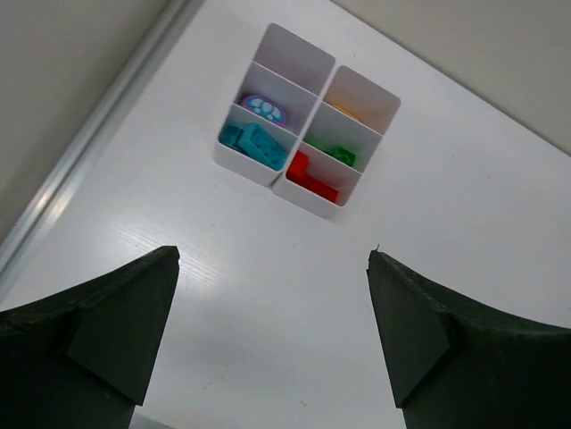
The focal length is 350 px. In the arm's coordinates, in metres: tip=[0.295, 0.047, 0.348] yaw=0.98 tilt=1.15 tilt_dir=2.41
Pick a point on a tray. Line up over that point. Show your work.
Tray: at (243, 164)
Going straight down, the gripper lands at: (209, 289)
Gap right in the picture ≈ 0.032 m
Gap up in the picture ≈ 0.160 m
Picture right, in the arm's axes = (cos(yaw), sin(yaw)) = (cos(0.98), sin(0.98)) = (0.557, 0.830)
Picture up, in the arm's axes = (-sin(yaw), cos(yaw)) = (-0.830, 0.557)
Move = gap right × picture right + gap up × picture up = 0.032 × (0.557, 0.830) + 0.160 × (-0.830, 0.557) = (-0.115, 0.116) m
Target = tip + move = (0.295, 0.047) + (-0.115, 0.116) = (0.180, 0.163) m
Distance to move = √((-0.115)² + 0.116²) = 0.163 m
Already lined up (within 0.02 m)? 0.163 ≥ 0.02, so no
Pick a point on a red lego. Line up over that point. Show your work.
Red lego: at (309, 180)
Going straight down, the gripper lands at: (209, 289)
Gap right in the picture ≈ 0.131 m
Gap up in the picture ≈ 0.155 m
Picture right, in the arm's axes = (cos(yaw), sin(yaw)) = (cos(0.98), sin(0.98)) = (0.557, 0.830)
Picture up, in the arm's axes = (-sin(yaw), cos(yaw)) = (-0.830, 0.557)
Move = gap right × picture right + gap up × picture up = 0.131 × (0.557, 0.830) + 0.155 × (-0.830, 0.557) = (-0.056, 0.195) m
Target = tip + move = (0.295, 0.047) + (-0.056, 0.195) = (0.239, 0.242) m
Distance to move = √((-0.056)² + 0.195²) = 0.203 m
Already lined up (within 0.02 m)? 0.203 ≥ 0.02, so no
